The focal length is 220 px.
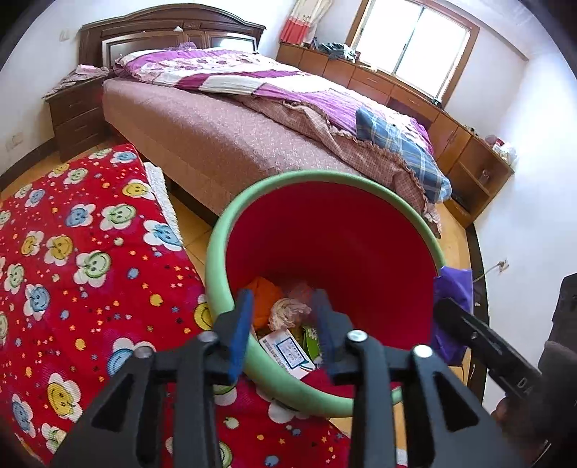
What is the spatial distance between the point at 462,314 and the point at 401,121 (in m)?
1.608

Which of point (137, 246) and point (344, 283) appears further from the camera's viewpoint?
point (344, 283)

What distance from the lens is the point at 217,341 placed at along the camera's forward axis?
0.238 feet

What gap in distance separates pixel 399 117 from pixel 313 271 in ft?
5.210

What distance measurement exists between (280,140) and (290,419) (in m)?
0.598

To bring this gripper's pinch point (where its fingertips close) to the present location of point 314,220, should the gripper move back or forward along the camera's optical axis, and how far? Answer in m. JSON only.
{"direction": "forward", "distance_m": 0.149}

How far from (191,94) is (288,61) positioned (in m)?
2.492

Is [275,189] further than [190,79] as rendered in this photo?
No

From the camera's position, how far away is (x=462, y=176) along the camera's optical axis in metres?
1.707

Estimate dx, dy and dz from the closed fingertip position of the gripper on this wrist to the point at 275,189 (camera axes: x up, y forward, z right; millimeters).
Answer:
(83, 88, -10)

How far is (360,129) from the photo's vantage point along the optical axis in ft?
1.688

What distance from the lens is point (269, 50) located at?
216.6 cm

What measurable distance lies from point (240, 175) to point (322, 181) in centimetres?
38.5

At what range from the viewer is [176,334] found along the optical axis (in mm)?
117

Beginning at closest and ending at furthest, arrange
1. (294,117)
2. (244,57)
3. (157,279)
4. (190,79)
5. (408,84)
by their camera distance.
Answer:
1. (157,279)
2. (294,117)
3. (190,79)
4. (244,57)
5. (408,84)

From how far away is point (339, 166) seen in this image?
532 millimetres

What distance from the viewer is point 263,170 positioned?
0.528m

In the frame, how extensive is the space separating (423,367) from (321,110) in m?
0.655

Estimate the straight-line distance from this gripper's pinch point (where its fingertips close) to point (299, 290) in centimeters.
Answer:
25.0

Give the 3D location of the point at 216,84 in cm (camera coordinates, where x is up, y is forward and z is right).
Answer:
(62.5, 71.1, -28.1)

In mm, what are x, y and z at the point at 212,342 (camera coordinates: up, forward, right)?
(-38, 71, -27)

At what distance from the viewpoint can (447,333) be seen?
4.39 inches

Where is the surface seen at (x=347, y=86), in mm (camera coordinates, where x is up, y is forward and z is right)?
(1874, 2198, 758)

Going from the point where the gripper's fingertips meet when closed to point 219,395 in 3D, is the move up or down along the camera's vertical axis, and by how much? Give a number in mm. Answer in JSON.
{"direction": "down", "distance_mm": 56}

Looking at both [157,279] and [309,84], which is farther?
[309,84]

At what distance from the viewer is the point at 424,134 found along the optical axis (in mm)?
1180

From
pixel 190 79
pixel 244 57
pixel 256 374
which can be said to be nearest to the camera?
pixel 256 374
